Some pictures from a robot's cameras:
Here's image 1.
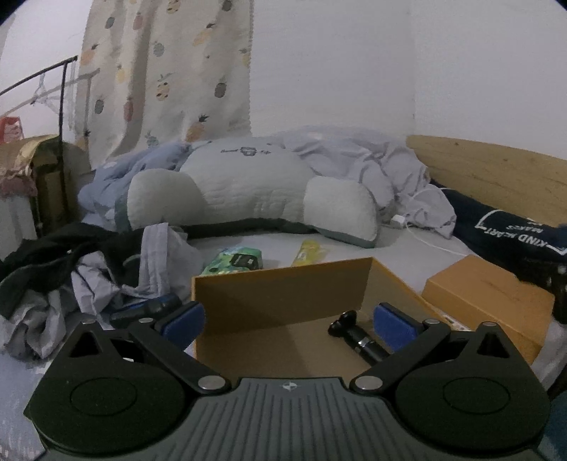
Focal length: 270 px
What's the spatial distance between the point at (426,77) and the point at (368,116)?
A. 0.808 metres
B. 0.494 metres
B.
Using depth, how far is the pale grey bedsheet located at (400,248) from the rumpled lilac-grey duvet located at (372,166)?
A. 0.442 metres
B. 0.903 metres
A.
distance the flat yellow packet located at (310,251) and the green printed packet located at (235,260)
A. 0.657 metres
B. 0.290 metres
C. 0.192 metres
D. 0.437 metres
C.
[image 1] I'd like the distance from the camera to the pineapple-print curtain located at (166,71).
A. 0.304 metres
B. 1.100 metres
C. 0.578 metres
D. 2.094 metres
B.
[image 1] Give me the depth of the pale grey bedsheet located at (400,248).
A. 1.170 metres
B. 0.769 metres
B.
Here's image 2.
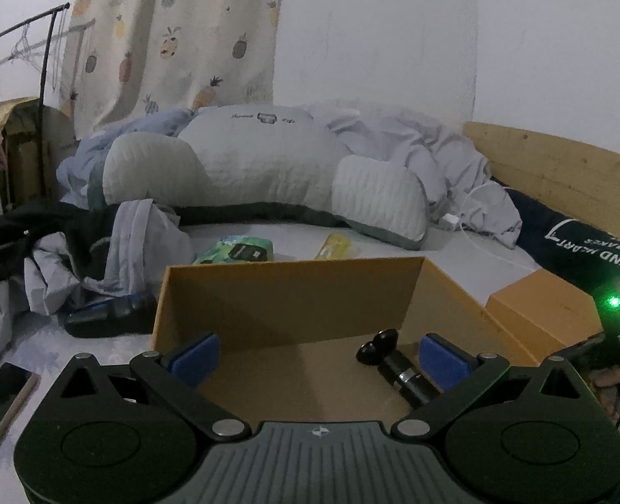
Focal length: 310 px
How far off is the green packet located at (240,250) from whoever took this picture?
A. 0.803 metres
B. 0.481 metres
B.
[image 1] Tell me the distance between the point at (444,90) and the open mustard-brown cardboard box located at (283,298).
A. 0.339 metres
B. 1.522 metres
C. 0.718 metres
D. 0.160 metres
B.
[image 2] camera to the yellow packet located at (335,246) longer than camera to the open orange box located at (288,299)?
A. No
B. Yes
B.
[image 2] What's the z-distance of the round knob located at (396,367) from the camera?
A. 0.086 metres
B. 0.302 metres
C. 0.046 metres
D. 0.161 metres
B.
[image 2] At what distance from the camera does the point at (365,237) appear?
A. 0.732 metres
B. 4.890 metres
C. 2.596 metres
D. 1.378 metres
A.
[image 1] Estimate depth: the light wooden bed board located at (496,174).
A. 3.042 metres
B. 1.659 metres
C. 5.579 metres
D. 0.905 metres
D.
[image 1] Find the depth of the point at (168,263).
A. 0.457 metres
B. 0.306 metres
A.
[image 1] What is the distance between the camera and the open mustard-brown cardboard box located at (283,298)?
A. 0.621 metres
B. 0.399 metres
B.
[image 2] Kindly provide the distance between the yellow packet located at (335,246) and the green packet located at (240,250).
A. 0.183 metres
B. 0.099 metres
A.
